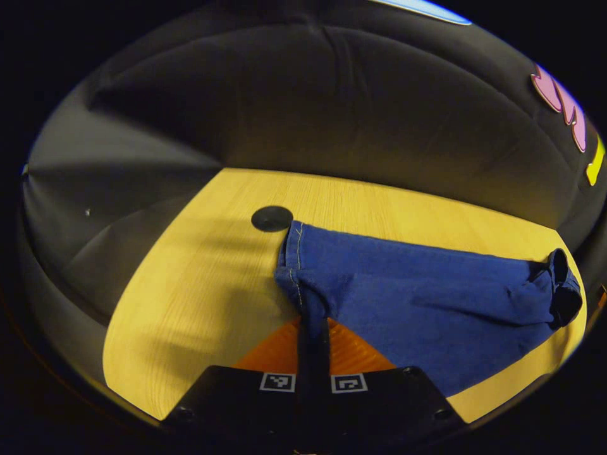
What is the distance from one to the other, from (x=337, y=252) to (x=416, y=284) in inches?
3.89

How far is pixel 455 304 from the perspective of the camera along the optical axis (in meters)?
0.162

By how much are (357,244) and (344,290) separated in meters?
0.072

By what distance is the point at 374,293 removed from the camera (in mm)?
182

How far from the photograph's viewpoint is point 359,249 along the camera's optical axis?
0.228 m

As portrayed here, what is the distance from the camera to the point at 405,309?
0.170m

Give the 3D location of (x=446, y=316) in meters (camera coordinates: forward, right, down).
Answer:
(0.157, 0.152, 0.109)

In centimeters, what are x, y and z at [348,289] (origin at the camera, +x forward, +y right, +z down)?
(18.4, 4.3, 6.8)

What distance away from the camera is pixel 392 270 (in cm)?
20.5

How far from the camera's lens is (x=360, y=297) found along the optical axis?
17.9 centimetres

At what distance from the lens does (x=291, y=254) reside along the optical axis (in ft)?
0.723

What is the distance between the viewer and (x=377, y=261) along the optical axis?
215mm

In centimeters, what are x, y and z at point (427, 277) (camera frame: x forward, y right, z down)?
(19.4, 14.2, 6.5)

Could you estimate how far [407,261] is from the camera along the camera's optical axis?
0.214m
